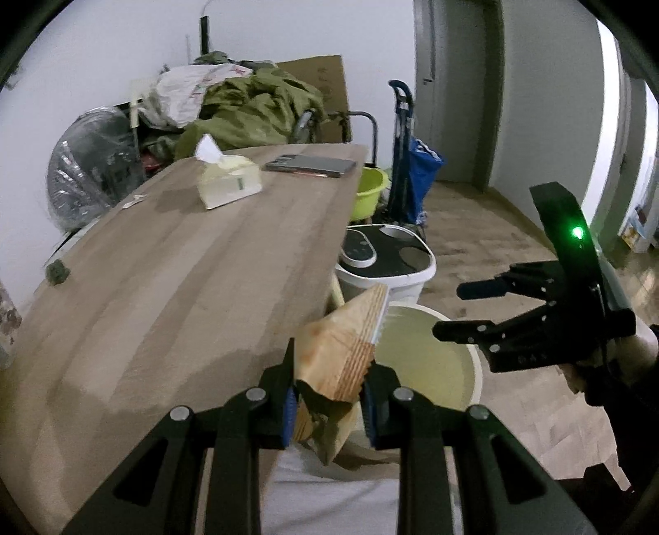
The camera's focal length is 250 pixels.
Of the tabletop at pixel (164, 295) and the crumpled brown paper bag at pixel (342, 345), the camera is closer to the crumpled brown paper bag.
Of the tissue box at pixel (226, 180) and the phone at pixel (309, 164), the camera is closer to the tissue box.
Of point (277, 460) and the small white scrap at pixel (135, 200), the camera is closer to point (277, 460).
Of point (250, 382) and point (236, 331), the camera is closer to point (250, 382).
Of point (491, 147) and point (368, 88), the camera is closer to point (368, 88).
